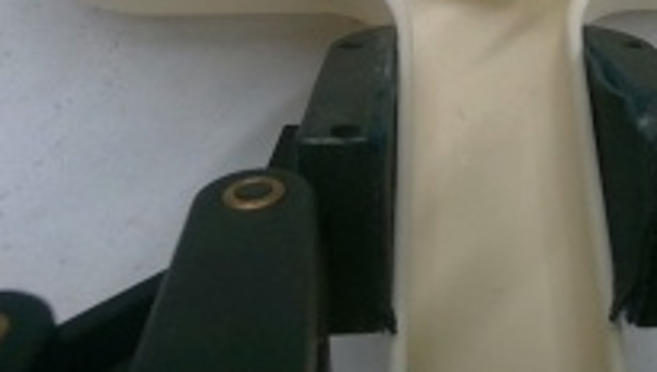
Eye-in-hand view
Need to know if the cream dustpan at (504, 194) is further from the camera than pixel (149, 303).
Yes.

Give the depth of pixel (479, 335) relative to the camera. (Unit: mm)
About 89mm.

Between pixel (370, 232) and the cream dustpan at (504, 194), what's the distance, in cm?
About 3cm.

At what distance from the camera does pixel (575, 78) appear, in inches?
About 3in.

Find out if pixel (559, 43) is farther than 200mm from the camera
No.

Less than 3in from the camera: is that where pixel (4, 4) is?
No.

